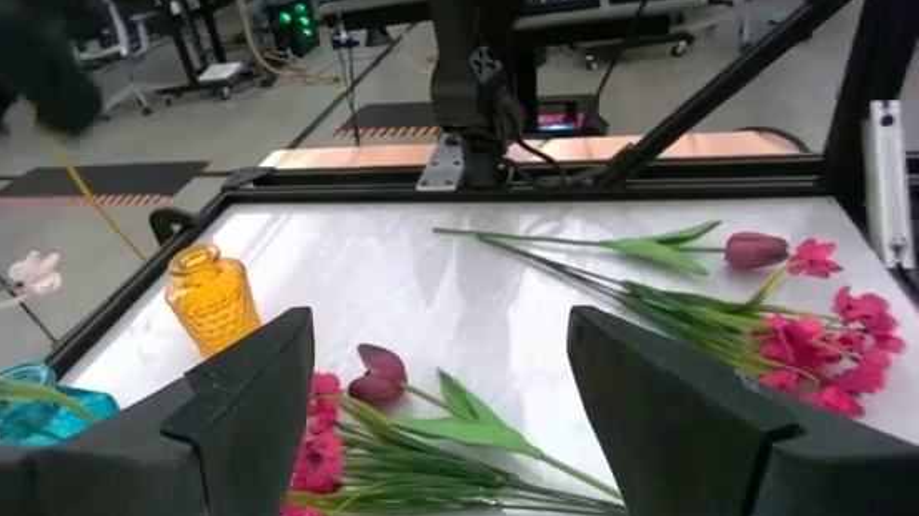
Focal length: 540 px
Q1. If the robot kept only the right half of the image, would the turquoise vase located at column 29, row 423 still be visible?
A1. no

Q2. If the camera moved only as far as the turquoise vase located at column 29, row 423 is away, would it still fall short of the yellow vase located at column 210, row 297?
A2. yes

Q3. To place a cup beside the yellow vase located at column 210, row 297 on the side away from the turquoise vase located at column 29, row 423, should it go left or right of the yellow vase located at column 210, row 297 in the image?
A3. right

